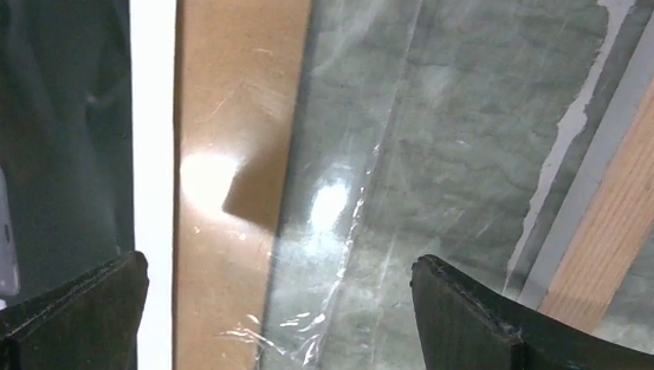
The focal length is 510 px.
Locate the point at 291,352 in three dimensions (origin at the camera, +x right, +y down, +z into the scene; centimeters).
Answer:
(-1.3, 6.2, 18.8)

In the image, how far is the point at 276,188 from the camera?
0.553ft

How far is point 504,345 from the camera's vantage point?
0.083 meters

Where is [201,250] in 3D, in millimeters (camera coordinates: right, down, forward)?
(-46, 24, 184)

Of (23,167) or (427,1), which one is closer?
(427,1)

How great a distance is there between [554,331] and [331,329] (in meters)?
0.103

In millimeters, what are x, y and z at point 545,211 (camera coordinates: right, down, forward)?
(62, 7, 149)

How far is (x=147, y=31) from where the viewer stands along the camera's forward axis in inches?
6.26

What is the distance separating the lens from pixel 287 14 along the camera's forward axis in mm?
150

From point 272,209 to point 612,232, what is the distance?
0.331ft

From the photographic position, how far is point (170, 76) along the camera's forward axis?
163 millimetres

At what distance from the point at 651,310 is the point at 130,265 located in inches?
5.76

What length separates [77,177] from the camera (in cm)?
18.4

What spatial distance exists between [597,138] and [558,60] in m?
0.023

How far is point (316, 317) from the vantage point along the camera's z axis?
18.0 centimetres

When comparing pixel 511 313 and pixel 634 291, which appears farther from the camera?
pixel 634 291

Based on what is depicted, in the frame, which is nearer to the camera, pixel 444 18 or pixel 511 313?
pixel 511 313

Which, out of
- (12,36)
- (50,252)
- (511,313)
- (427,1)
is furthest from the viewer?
(50,252)

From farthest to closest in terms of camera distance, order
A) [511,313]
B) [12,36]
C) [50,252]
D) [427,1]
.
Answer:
[50,252]
[12,36]
[427,1]
[511,313]

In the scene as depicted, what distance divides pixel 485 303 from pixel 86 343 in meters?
0.082

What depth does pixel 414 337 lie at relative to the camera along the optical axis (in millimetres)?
173

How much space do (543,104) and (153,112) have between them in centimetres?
11.9

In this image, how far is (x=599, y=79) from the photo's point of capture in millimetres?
136
